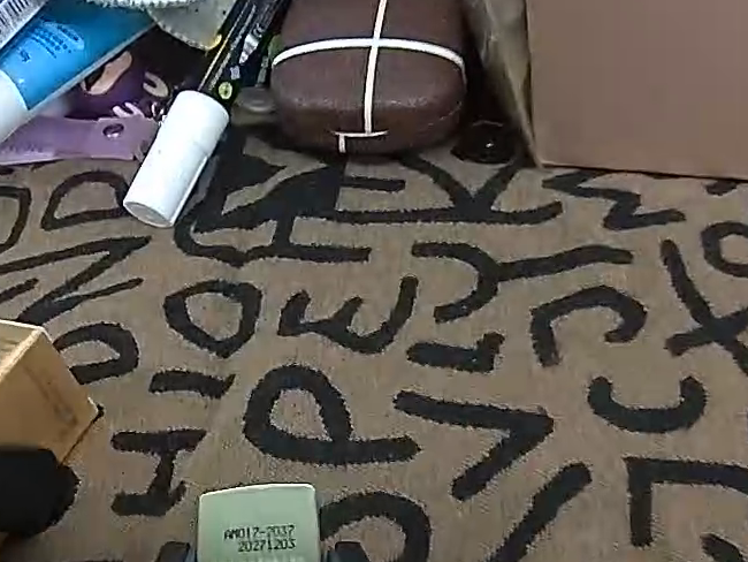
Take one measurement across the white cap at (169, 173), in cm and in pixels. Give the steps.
Physical size ≈ 4.5 cm
Edge pixels: (144, 223), (208, 96)
Size in pixels = √((208 − 144)² + (223 − 96)²) = 142 px
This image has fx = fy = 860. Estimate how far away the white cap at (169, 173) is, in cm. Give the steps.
Distance = focal length × physical size / size in pixels = 860 × 4.5 / 142 = 27.3 cm
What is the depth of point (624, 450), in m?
0.173
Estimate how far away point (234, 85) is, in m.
0.267
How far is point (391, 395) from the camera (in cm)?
19.7
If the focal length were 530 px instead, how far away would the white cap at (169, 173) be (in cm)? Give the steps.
Distance = focal length × physical size / size in pixels = 530 × 4.5 / 142 = 16.8 cm
